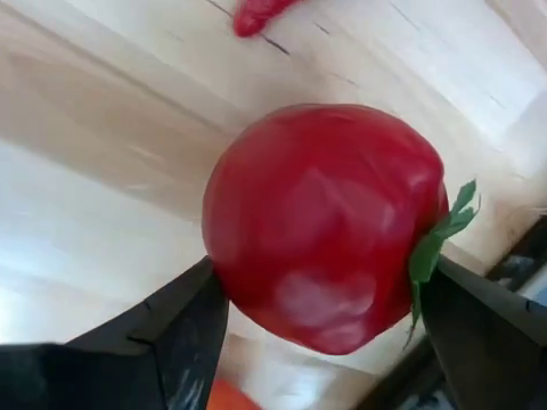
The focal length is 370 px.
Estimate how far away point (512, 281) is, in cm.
17.8
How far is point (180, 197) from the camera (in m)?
0.13
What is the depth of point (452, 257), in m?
0.18
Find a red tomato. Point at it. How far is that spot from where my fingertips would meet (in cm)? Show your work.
Where the fingertips would meet: pixel (324, 270), depth ~ 10.9 cm
Red tomato: pixel (325, 201), depth ~ 7.8 cm
Ahead = object depth - fingertip depth = 7.8 - 10.9 = -3.1 cm
Right of the fingertips ~ -0.3 cm
Down from the fingertips ~ -2.0 cm
Straight-line distance = sqrt(ahead**2 + right**2 + down**2) = sqrt((-3.1)**2 + (-0.3)**2 + (-2.0)**2) = 3.7 cm
